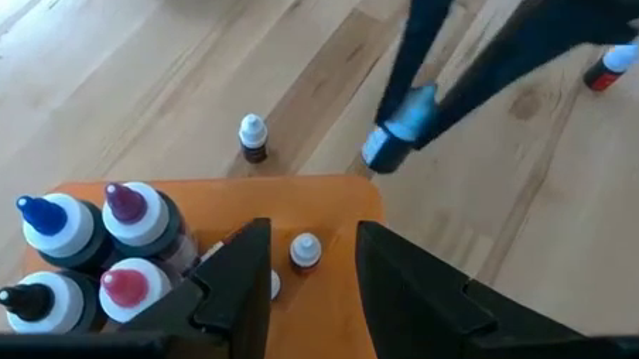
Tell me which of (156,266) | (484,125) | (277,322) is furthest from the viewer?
(484,125)

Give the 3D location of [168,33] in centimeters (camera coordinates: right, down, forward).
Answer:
(-12.4, -12.1, 36.4)

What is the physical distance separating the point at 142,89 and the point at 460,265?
26.3 cm

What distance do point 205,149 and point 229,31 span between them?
0.11 meters

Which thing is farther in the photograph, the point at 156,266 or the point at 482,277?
the point at 482,277

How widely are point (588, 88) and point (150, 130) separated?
13.36 inches

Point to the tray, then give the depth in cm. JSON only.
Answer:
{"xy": [321, 207], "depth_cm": 31.4}

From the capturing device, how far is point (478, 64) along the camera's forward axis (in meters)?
0.18

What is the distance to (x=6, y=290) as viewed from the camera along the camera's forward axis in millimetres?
165

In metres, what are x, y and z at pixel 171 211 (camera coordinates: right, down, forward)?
(-0.076, 0.016, 0.229)

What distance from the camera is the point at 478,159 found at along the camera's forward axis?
0.34 metres

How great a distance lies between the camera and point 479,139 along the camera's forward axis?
347 mm

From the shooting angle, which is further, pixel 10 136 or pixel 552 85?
pixel 552 85

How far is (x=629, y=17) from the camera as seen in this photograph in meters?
0.15

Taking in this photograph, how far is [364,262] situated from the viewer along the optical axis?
100 mm

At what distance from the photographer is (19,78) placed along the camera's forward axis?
338mm

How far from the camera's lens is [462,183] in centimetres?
33.2

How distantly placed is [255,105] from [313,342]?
0.17 meters
